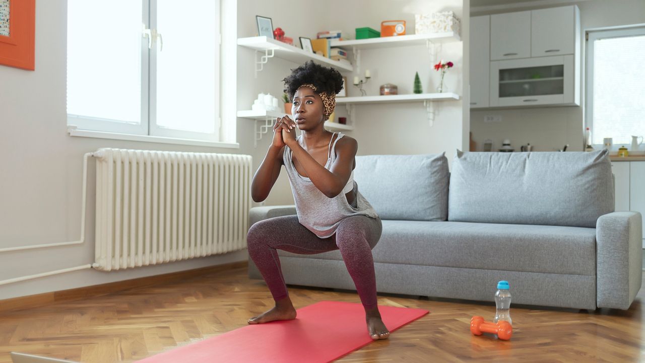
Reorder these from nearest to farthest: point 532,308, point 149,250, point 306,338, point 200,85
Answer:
1. point 306,338
2. point 532,308
3. point 149,250
4. point 200,85

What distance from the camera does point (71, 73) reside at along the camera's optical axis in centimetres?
332

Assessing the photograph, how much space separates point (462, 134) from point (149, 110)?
101 inches

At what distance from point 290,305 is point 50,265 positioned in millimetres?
1301

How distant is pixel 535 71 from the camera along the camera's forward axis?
624cm

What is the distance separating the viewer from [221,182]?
399 cm

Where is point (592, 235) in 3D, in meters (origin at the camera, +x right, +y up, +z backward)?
(1.24, -0.25, -2.86)

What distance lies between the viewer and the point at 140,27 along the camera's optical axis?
3777 millimetres

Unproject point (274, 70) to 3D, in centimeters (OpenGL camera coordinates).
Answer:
(-37, 86, -482)

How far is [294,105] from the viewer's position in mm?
2516

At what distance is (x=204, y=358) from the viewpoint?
212cm

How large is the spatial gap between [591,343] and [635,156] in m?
3.97

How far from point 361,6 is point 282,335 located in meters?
3.77

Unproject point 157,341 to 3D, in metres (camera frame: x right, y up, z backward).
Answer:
(-0.63, -0.61, -2.38)

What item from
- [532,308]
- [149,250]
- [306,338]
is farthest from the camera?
[149,250]

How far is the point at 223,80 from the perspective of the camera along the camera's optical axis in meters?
4.39

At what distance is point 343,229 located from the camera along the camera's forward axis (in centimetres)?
236

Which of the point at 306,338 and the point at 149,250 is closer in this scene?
the point at 306,338

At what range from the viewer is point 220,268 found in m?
4.21

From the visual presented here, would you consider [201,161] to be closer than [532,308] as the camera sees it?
No

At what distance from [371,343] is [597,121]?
199 inches

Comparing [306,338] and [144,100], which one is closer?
[306,338]

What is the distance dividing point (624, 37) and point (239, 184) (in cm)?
445
